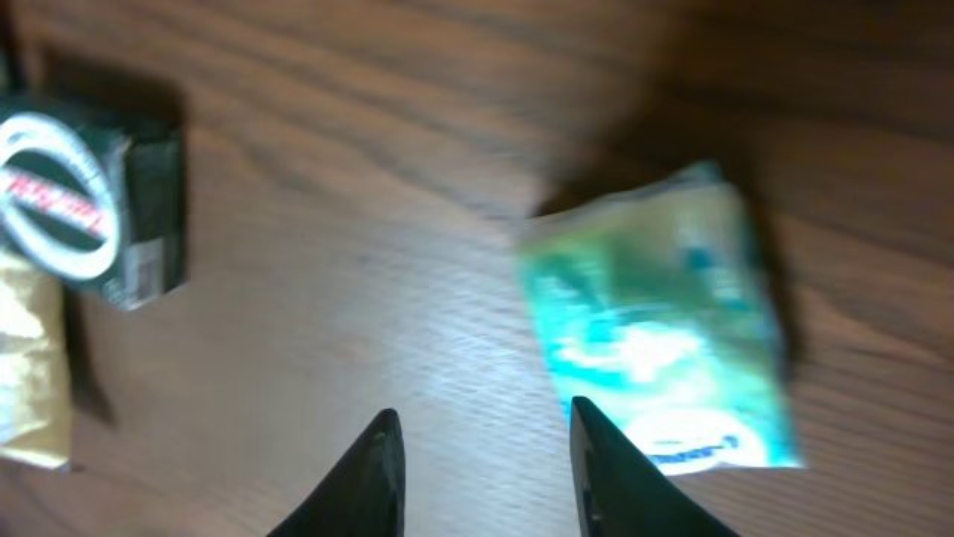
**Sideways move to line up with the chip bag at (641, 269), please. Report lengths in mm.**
Right by 40mm.

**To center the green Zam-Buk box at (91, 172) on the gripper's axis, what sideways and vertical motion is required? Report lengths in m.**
Left by 0.120m; up by 0.035m.

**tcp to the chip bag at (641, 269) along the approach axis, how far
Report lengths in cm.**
3.2cm.

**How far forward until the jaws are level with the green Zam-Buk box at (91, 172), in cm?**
7.7cm.

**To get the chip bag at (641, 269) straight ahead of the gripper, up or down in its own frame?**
Up.

